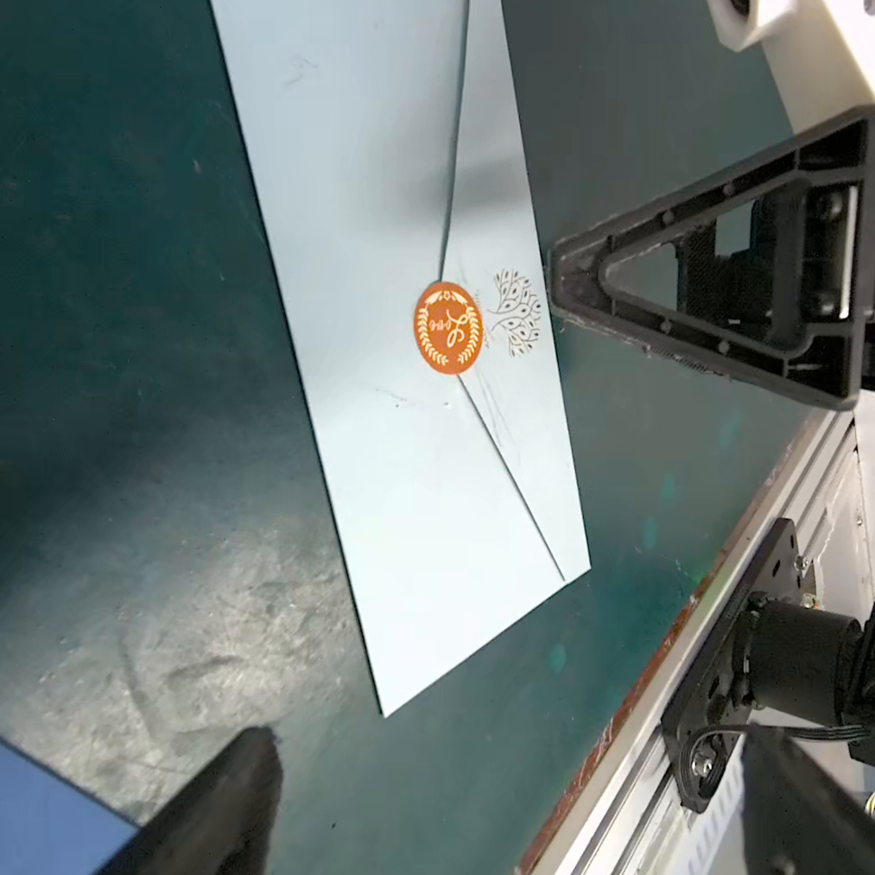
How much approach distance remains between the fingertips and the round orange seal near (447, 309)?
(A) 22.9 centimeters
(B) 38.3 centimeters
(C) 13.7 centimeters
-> C
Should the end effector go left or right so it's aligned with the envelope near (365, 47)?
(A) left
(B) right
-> A
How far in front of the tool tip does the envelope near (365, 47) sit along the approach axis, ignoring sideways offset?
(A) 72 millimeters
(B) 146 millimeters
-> B
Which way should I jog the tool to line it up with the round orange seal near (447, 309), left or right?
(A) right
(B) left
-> B
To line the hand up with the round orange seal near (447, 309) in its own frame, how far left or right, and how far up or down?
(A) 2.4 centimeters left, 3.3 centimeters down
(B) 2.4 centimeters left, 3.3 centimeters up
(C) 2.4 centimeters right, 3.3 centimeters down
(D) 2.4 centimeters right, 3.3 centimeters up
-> B
